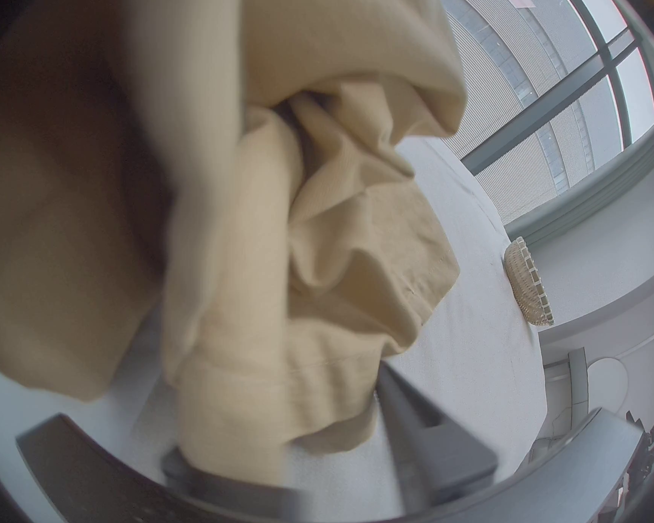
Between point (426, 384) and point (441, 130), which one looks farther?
point (426, 384)

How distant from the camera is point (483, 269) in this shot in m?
0.290

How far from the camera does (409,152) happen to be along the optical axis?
0.313 m

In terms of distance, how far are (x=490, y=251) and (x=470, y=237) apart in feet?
0.452

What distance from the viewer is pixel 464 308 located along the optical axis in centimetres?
19.2

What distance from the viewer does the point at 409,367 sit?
112mm

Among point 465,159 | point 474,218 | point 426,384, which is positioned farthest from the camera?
point 465,159

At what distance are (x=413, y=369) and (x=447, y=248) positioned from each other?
99 mm

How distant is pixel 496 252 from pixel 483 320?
0.335 m

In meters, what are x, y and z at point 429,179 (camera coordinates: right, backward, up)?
(0.183, -0.308, 0.146)

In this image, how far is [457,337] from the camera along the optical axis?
16.1 cm

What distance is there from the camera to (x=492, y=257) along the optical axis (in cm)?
36.4

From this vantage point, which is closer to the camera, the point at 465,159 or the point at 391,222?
the point at 391,222

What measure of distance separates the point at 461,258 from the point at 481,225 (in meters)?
0.291

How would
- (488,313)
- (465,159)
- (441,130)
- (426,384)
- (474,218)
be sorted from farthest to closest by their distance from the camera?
(465,159), (474,218), (488,313), (426,384), (441,130)

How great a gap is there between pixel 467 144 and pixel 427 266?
1.502m

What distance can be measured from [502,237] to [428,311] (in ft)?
2.799

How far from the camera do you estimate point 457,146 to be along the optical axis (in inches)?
41.95

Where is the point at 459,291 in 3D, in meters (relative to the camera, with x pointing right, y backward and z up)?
(0.155, -0.200, -0.036)

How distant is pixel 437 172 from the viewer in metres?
0.370

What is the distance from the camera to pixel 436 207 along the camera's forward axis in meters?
0.265

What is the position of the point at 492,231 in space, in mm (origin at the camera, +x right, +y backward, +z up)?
(546, -521, 97)

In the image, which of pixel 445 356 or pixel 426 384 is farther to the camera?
pixel 445 356
